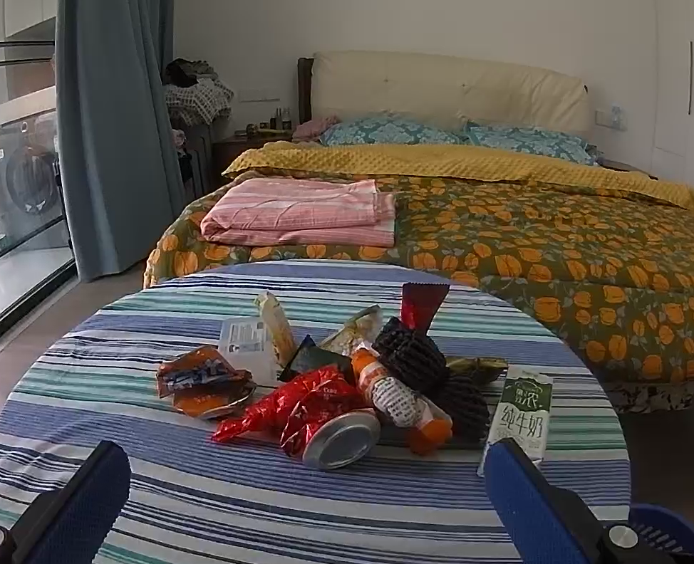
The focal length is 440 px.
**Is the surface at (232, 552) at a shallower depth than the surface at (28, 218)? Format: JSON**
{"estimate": true}

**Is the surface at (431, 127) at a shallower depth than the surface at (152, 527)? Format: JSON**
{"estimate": false}

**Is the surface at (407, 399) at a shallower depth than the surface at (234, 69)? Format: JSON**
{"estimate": true}

